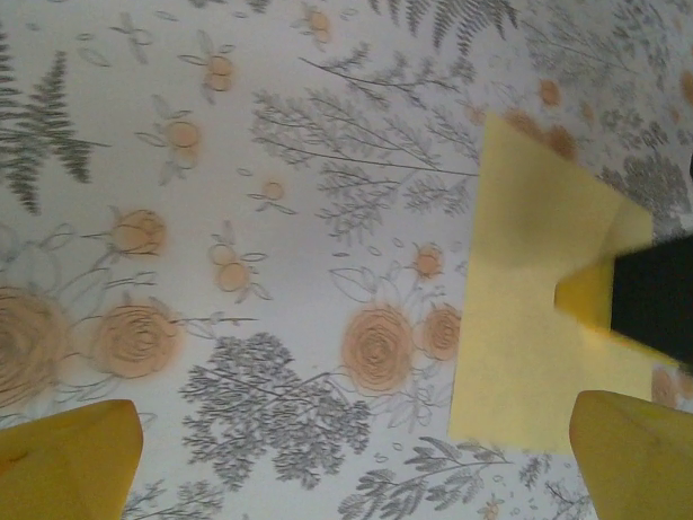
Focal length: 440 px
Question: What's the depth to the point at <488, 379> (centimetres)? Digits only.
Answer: 24.3

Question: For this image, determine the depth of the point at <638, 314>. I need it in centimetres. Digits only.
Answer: 18.6

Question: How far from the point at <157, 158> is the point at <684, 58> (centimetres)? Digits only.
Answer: 51.7

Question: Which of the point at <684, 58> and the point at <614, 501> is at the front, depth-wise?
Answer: point at <614, 501>

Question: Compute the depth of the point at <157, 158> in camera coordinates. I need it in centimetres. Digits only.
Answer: 17.2

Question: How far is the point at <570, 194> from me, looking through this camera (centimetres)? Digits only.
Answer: 30.6

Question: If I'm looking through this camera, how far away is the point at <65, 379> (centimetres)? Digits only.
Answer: 14.7

